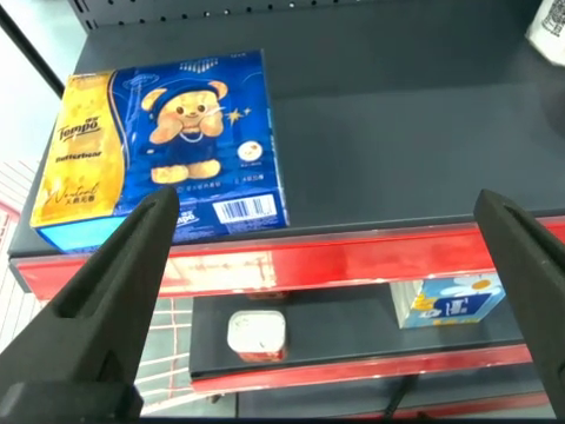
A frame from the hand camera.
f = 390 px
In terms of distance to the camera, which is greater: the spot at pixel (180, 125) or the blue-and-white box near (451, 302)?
That's the blue-and-white box near (451, 302).
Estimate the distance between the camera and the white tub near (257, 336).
The depth is 582 mm.
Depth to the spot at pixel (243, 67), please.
It's roughly 306 mm from the lens.
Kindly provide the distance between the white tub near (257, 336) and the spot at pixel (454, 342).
About 332 mm.
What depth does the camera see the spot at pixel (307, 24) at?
It's about 416 mm away.
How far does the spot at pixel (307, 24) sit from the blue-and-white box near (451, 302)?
427 mm or so.
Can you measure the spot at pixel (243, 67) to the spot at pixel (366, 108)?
Around 115 mm, point to point.
